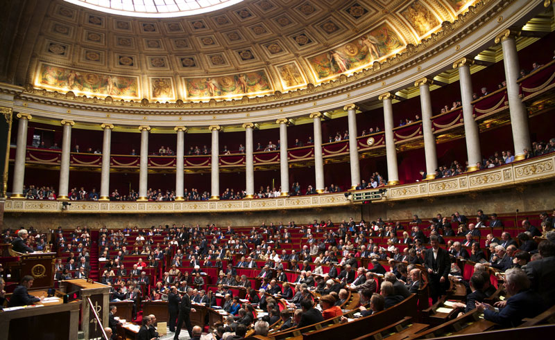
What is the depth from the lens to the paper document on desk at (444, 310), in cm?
603.7
